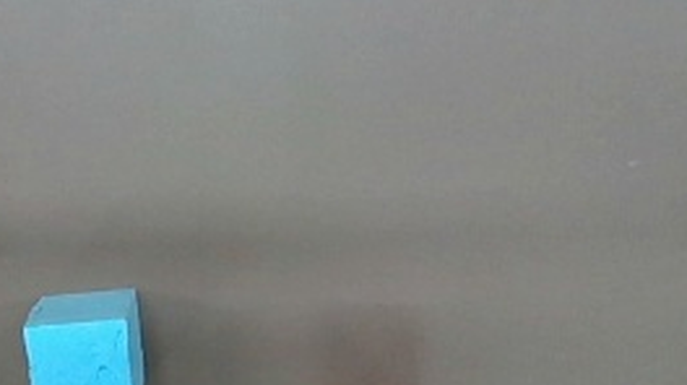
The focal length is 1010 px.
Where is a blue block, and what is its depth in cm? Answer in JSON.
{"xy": [87, 357], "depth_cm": 56.4}
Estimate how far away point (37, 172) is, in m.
0.613
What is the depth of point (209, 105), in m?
0.610
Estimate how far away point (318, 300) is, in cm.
62.7
